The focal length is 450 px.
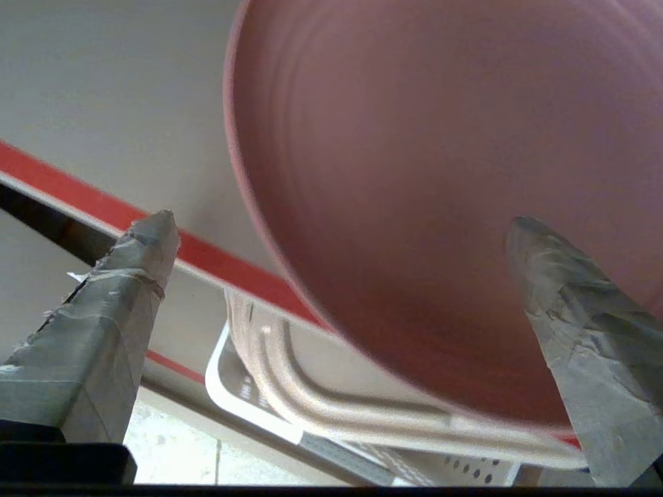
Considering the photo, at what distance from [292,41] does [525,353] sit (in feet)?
0.413

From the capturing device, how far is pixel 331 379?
0.778 feet

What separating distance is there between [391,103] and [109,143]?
0.097 meters

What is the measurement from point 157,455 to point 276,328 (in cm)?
43.1

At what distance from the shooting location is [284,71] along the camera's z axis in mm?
147

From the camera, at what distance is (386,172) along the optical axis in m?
0.157

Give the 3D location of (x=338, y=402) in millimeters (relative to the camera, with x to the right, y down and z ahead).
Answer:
(3, 80, 232)

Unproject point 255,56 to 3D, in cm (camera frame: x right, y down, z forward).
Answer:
(-2.4, -6.1, 14.2)

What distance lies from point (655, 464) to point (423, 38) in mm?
149

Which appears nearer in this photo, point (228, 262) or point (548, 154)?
point (228, 262)

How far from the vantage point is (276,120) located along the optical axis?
144 mm

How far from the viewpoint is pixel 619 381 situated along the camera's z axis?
0.082 meters

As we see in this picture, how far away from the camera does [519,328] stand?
5.90 inches

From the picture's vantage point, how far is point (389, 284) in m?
0.147

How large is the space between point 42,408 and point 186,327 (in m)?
0.489

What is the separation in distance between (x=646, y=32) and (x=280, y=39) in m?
0.149

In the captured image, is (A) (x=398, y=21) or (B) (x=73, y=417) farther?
(A) (x=398, y=21)

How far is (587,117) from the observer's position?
176 millimetres

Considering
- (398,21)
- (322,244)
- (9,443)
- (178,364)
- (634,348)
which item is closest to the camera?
(9,443)

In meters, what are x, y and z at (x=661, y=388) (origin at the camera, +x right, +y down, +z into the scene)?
(0.055, 0.024, 0.077)

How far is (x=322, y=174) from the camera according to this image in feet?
0.489

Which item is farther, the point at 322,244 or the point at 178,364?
the point at 178,364

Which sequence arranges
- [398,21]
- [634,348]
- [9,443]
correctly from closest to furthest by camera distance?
1. [9,443]
2. [634,348]
3. [398,21]
